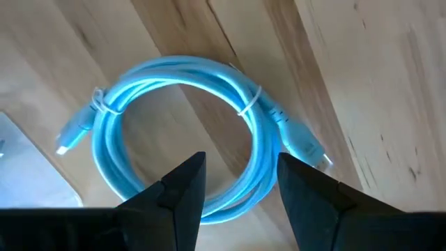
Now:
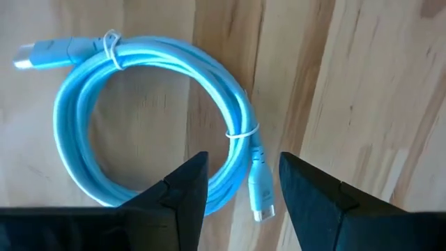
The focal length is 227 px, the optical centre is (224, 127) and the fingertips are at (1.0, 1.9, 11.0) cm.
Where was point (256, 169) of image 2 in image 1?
[284, 130]
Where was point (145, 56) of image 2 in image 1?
[128, 92]
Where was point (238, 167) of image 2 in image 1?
[265, 139]
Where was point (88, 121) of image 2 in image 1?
[128, 163]
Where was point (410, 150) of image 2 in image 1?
out of view
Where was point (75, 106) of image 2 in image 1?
[111, 158]
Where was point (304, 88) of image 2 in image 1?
[289, 27]
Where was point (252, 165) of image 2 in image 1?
[279, 127]
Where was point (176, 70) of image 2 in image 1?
[158, 86]
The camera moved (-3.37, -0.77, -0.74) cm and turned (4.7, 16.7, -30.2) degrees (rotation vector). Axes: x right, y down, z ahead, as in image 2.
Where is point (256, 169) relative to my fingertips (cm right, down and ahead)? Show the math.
Same point in image 1: (284, 130)
Lens distortion: small
With the camera's turn undone = (284, 130) rotated by (-4.7, -16.7, 30.2) degrees = (205, 160)
Disparity in x = 205 - 256 = -51 px
Pixels from centre = 205 - 224 = -19 px
Depth = (focal length × move right - pixels from centre × move ahead) / disparity = (227 × (-3.37) - (-19) × (-0.74)) / (-51) = (-764.99 - 14.06) / (-51) = -779.05 / (-51) = 15.3 cm
Right of the camera = (x - centre x) × depth / focal length = (256 - 224) × 15.3 / 227 = 2.2 cm
Down from the camera = (y - centre y) × depth / focal length = (169 - 127) × 15.3 / 227 = 2.8 cm
Offset = (right, down, depth) - fingertips = (2.2, 2.8, 15.3) - (1.0, 1.9, 11.0) = (1.2, 0.9, 4.3) cm
Between the fingers? no
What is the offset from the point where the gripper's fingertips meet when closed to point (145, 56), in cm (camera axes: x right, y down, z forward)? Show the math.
Same point in image 1: (128, 92)
Lens distortion: small
With the camera's turn undone = (128, 92) rotated by (-4.7, -16.7, 30.2) degrees = (76, 37)
Disparity in x = 76 - 145 = -69 px
Pixels from centre = 76 - 224 = -148 px
Depth = (focal length × move right - pixels from centre × move ahead) / disparity = (227 × (-3.37) - (-148) × (-0.74)) / (-69) = (-764.99 - 109.52) / (-69) = -874.51 / (-69) = 12.7 cm
Right of the camera = (x - centre x) × depth / focal length = (145 - 224) × 12.7 / 227 = -4.4 cm
Down from the camera = (y - centre y) × depth / focal length = (56 - 127) × 12.7 / 227 = -4.0 cm
Offset = (right, down, depth) - fingertips = (-4.4, -4.0, 12.7) - (1.0, 1.9, 11.0) = (-5.4, -5.9, 1.7) cm
Between the fingers? no
